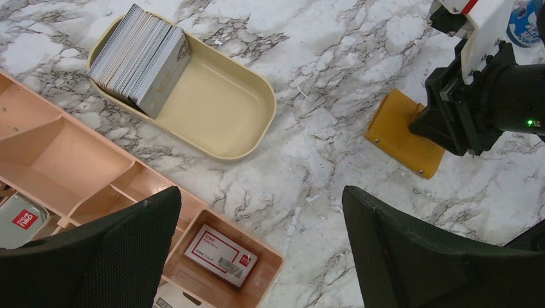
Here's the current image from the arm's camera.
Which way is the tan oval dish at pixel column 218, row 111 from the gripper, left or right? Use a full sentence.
From the hand's current position, the tan oval dish at pixel column 218, row 111 is to the left.
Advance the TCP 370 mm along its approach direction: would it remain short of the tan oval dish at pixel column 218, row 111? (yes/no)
No.
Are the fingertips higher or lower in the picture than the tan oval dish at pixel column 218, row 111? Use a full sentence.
The fingertips are lower in the picture.
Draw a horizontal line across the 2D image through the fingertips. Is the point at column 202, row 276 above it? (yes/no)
No.
